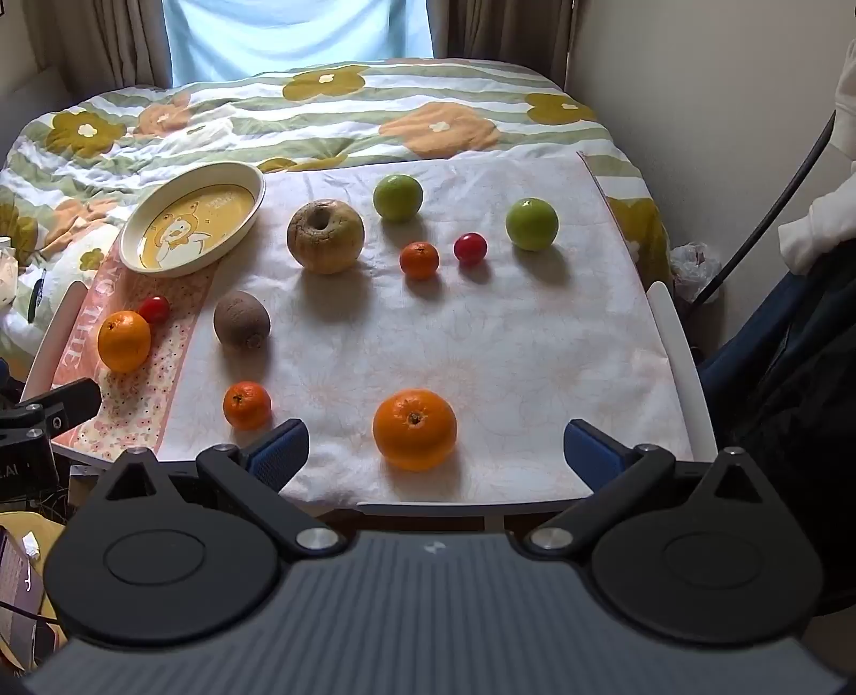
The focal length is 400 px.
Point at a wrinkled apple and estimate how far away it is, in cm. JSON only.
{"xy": [325, 236], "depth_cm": 33.5}
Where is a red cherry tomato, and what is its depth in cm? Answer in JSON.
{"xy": [154, 309], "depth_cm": 32.6}
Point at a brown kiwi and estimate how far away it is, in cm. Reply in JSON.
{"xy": [241, 321], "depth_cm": 30.7}
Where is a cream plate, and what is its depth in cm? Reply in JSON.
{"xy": [196, 224], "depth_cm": 41.5}
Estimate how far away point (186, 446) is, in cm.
27.5
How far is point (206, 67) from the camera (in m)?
1.23
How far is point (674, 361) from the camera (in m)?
0.31
